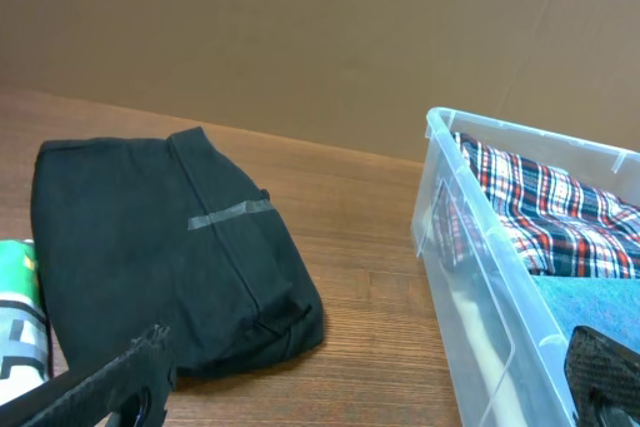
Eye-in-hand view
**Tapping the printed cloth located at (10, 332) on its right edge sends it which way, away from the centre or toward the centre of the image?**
away from the centre

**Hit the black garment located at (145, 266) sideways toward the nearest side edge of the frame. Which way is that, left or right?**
left

